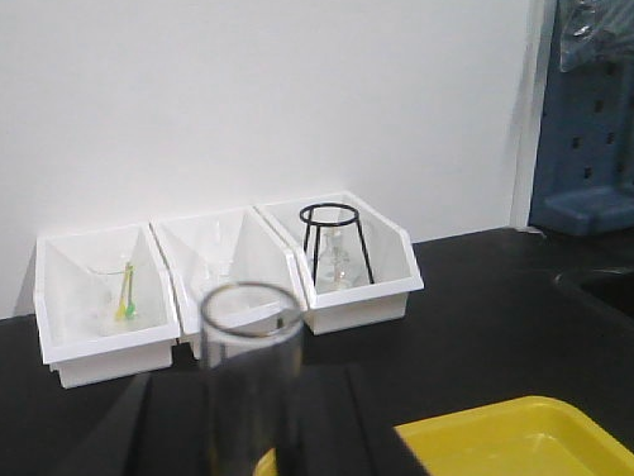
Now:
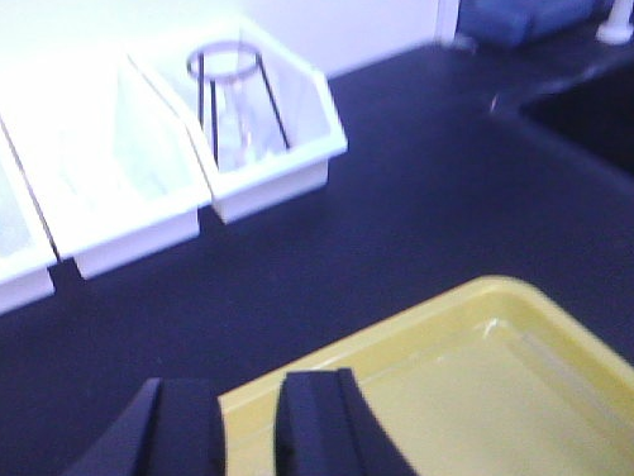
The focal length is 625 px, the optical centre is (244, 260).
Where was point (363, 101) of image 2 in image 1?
[442, 264]
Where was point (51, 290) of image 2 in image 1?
[169, 363]
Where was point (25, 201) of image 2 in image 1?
[167, 288]
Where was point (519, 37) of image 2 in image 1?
[583, 231]
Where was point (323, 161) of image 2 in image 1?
[402, 296]
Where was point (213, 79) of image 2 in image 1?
[318, 226]
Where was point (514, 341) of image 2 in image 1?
[559, 452]
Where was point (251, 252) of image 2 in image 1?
[334, 360]
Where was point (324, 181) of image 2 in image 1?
[402, 314]
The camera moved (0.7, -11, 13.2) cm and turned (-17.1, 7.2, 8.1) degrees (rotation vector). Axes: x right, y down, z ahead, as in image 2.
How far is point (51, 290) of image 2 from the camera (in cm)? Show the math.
Same point in image 1: (169, 363)
Lens distortion: small
Corrected for the turn = (169, 363) rotated by (17.1, -7.2, -8.1) degrees = (90, 191)
Parallax in y = 191 - 290 = -99 px
Pixels from centre = 191 - 260 = -69 px
Depth = (focal length * move down - pixels from centre * move ahead) / parallax = (625 * (-11) - (-69) * 13.2) / (-99) = (-6875 - (-910.8)) / (-99) = -5964.2 / (-99) = 60.2 cm
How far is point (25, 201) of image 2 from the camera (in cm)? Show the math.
Same point in image 1: (167, 288)
Lens distortion: small
Corrected for the turn = (167, 288) rotated by (17.1, -7.2, -8.1) degrees = (73, 114)
Parallax in y = 114 - 201 = -87 px
Pixels from centre = 114 - 260 = -146 px
Depth = (focal length * move down - pixels from centre * move ahead) / parallax = (625 * (-11) - (-146) * 13.2) / (-87) = (-6875 - (-1927.2)) / (-87) = -4947.8 / (-87) = 56.9 cm
